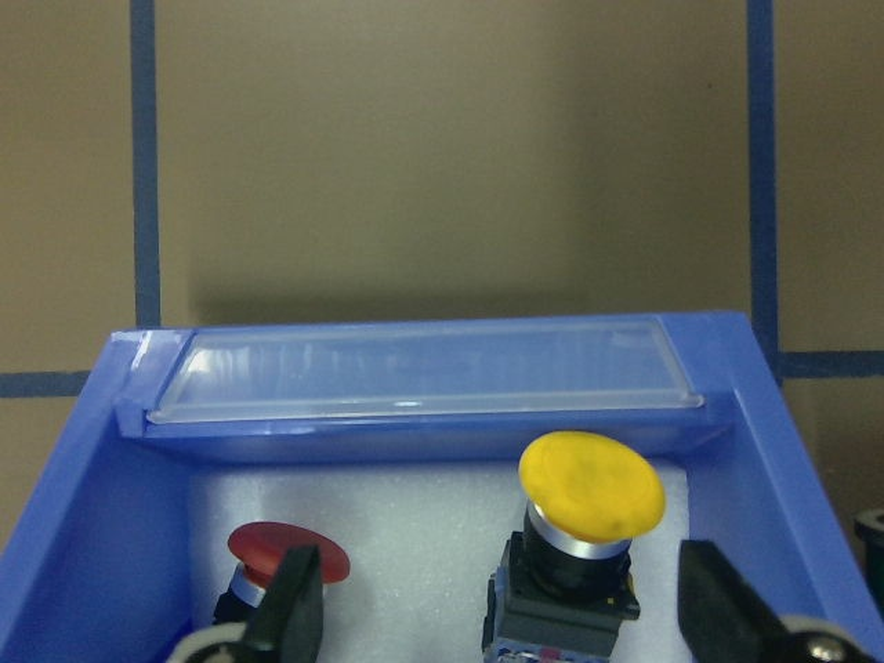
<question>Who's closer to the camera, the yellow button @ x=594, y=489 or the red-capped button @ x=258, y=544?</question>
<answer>the yellow button</answer>
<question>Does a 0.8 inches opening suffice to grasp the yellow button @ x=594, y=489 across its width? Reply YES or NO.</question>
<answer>NO</answer>
